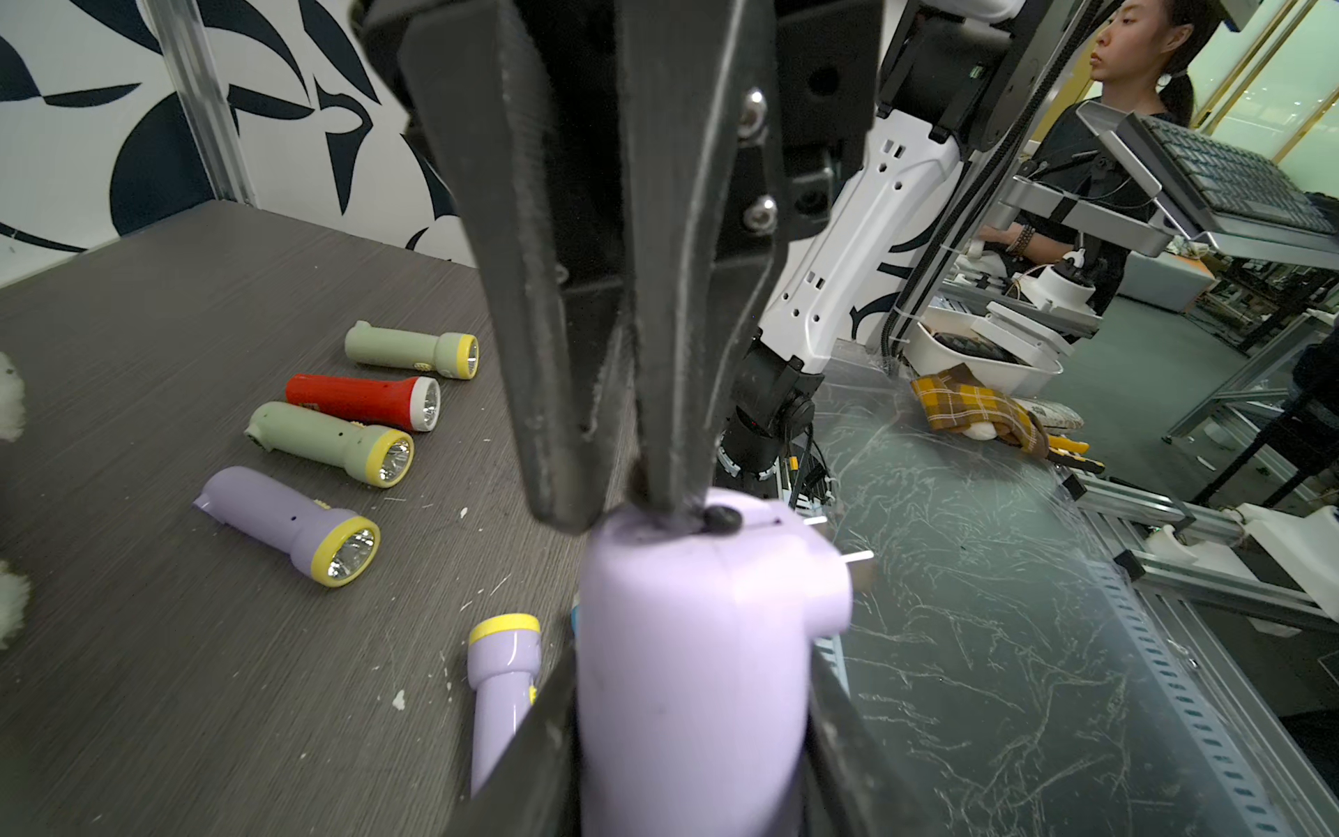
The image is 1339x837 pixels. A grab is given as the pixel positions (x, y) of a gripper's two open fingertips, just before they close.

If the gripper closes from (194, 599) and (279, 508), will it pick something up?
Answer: No

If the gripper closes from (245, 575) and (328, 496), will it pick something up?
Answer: Yes

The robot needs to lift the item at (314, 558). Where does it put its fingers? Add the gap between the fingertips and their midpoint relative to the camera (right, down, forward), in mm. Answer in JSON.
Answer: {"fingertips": [[255, 578], [327, 494]], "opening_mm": 71, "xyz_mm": [-288, 91, 346]}

